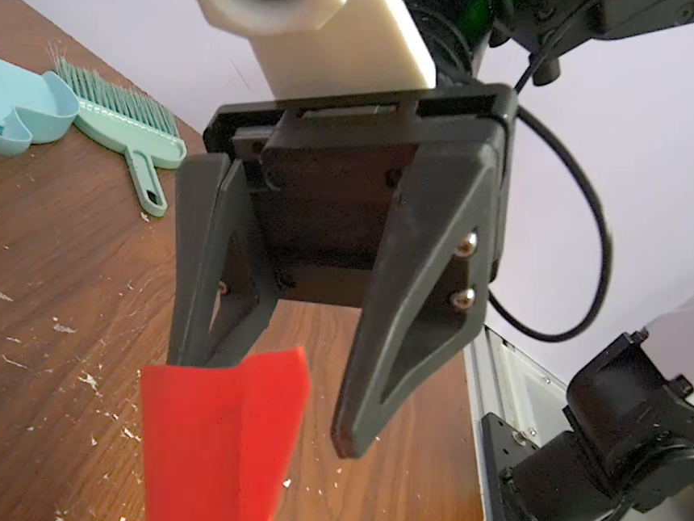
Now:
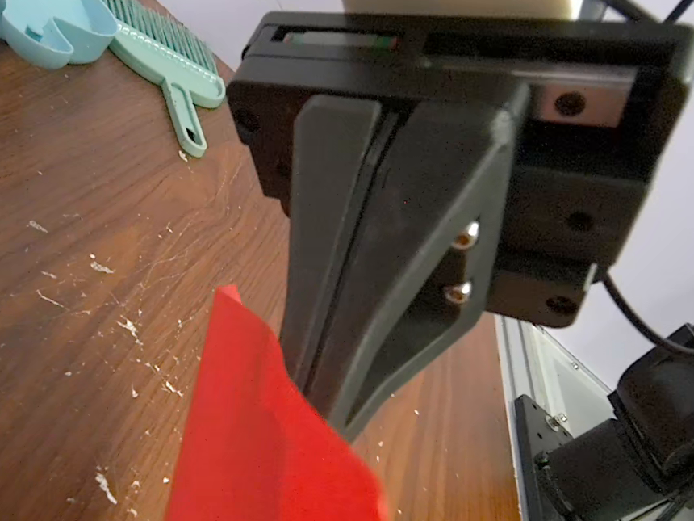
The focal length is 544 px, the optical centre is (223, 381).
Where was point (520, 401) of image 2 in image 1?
[487, 419]
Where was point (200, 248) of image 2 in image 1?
[160, 301]
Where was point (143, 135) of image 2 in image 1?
[106, 201]
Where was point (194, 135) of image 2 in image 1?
[155, 196]
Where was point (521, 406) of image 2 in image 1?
[487, 424]
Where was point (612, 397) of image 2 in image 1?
[566, 405]
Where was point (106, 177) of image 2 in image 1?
[70, 244]
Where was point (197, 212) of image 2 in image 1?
[157, 267]
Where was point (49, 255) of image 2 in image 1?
[14, 322]
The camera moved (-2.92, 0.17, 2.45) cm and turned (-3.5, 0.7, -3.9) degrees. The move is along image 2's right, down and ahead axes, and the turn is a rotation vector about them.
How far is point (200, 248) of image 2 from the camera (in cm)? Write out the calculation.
Match in image 1: (160, 301)
Lens distortion: small, but non-square pixels can throw off triangulation
Estimated depth ≈ 34.3 cm
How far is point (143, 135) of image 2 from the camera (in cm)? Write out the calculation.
Match in image 1: (106, 201)
Lens distortion: small, but non-square pixels can throw off triangulation
Estimated depth ≈ 38.1 cm
